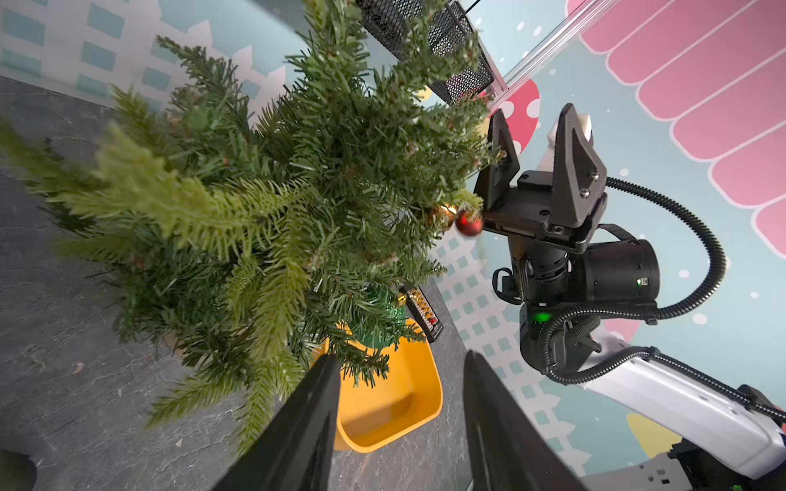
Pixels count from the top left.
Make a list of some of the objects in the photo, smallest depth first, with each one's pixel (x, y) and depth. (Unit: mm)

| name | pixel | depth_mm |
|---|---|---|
| green artificial Christmas tree | [273, 239] | 136 |
| yellow plastic bin | [369, 419] | 445 |

